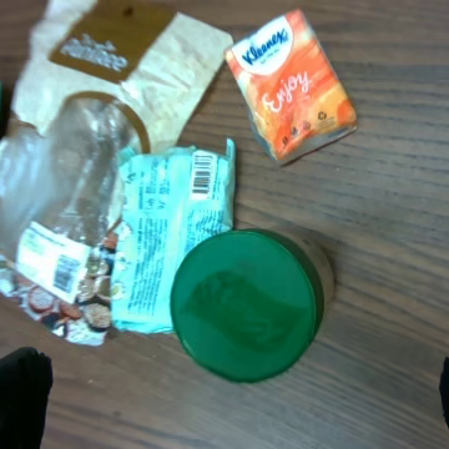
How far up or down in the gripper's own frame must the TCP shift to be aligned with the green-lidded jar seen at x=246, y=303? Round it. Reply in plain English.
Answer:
Move 3 cm down.
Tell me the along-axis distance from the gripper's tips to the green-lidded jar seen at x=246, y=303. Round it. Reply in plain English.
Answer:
Still 7 cm.
